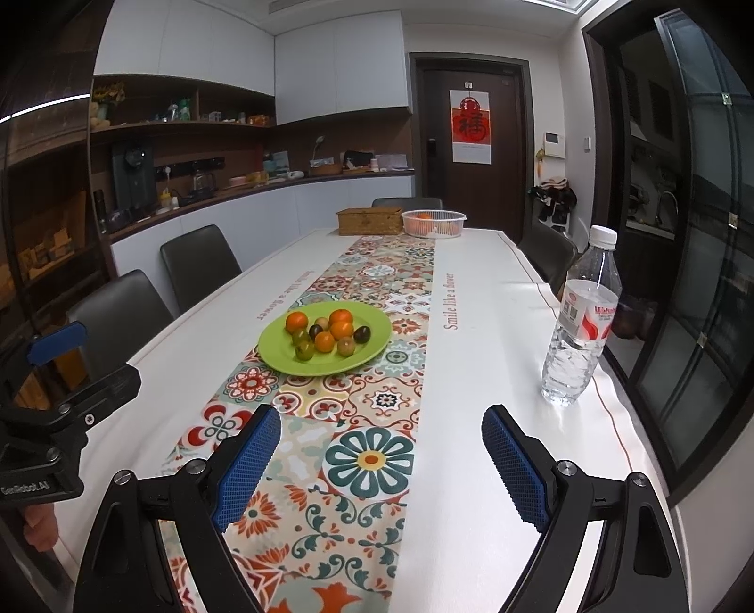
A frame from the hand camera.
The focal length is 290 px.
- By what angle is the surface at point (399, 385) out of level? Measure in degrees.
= 0
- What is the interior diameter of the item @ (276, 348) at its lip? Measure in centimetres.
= 19.6
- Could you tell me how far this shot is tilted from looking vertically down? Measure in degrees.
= 63
